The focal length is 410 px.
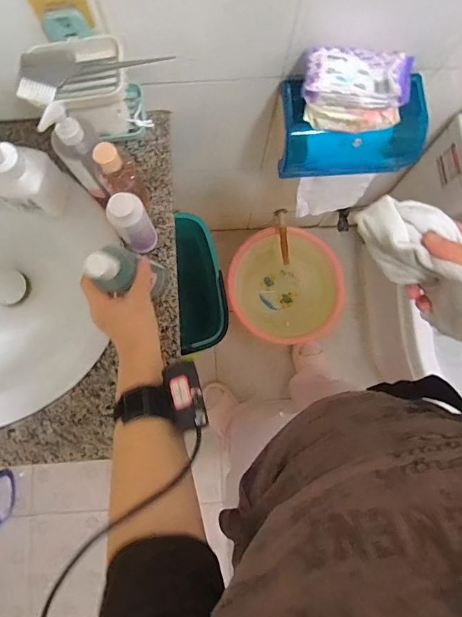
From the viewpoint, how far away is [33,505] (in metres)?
1.35

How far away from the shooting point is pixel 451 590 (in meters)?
0.20

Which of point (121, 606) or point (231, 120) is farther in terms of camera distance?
point (231, 120)

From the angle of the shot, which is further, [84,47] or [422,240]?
[84,47]

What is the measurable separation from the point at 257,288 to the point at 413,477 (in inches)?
46.21

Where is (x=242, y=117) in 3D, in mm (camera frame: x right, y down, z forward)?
(31, -507, 1035)

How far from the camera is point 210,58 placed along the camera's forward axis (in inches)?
22.71

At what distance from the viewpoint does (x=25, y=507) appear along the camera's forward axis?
1.34 m

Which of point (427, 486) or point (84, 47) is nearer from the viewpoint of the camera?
point (427, 486)

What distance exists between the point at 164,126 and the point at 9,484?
46.08 inches

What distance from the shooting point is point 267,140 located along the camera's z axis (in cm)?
82.6

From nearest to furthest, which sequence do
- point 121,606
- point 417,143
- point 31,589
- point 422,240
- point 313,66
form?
point 121,606 → point 422,240 → point 313,66 → point 417,143 → point 31,589

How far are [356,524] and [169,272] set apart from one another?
0.50m

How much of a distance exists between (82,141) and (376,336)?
1.20m

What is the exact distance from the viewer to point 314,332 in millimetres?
1346

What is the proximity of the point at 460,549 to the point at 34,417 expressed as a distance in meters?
0.59

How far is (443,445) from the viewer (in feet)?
0.92

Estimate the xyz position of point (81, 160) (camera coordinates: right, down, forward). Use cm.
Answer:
(-21.1, -20.9, 54.9)

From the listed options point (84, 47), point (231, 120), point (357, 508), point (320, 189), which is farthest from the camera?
point (231, 120)

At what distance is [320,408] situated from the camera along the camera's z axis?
0.48m

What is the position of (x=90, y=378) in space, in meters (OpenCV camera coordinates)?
(-0.219, 0.106, 0.639)

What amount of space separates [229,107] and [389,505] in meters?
1.01

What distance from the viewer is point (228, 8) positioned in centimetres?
49.6
